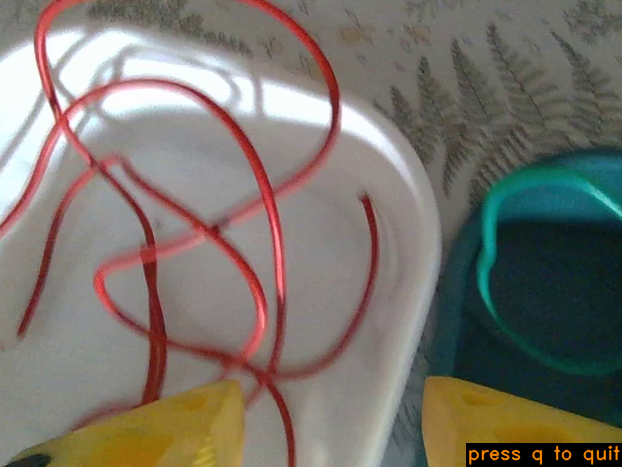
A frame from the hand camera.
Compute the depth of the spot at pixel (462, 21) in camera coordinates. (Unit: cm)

21.6 cm

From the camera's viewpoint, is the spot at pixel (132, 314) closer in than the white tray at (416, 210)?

No

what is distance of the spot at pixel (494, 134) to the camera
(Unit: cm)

20.5 cm

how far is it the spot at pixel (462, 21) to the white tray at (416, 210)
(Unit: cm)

13.0 cm

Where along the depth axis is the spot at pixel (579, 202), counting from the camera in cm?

16.1 cm

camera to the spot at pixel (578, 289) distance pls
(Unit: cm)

18.4 cm

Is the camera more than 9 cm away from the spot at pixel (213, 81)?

Yes

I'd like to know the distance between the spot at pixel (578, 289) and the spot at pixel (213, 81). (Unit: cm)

16.3 cm

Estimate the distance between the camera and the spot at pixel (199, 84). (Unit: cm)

16.3 cm

